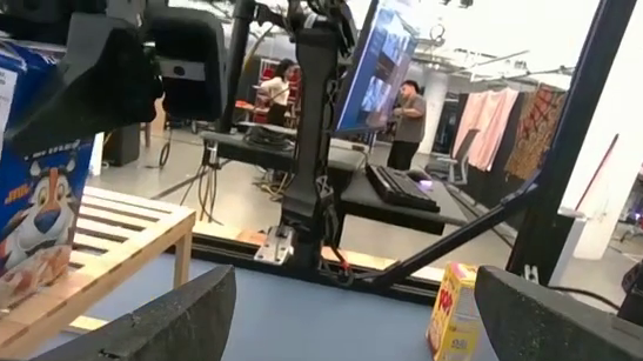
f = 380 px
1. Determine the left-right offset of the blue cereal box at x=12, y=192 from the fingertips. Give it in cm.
Roughly 15.1 centimetres to the left.
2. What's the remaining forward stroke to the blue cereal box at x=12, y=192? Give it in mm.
67 millimetres ahead.
